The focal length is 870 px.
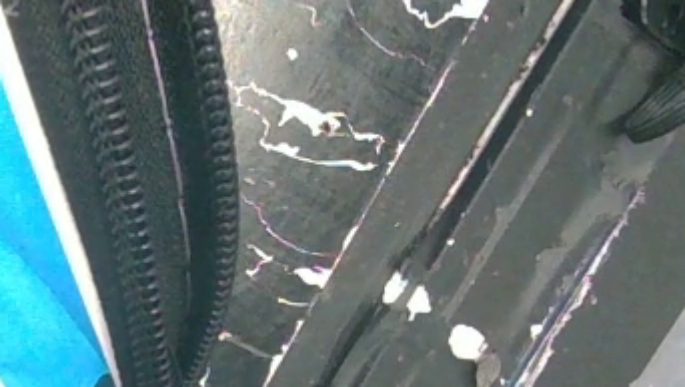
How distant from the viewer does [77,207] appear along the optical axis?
8.9 centimetres

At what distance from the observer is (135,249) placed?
9.5 centimetres

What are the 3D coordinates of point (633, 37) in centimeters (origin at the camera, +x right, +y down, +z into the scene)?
(10.3, -5.5, 35.2)

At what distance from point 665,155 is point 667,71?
1.26 inches

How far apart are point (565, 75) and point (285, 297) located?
0.429 feet

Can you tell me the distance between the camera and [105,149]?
0.088 meters

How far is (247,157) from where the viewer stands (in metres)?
0.288

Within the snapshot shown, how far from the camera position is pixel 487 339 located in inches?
13.95

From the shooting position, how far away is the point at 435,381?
1.145ft

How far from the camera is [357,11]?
297 millimetres

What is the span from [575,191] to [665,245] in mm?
52

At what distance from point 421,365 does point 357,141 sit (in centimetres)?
9.6

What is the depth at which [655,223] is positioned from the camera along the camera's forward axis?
0.375 metres

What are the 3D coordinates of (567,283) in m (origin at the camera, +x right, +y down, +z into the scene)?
(0.087, 0.037, 0.364)

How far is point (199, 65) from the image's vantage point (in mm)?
100

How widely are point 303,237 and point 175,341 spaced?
0.661 ft

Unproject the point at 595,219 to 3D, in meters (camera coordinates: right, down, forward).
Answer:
(0.096, 0.011, 0.363)
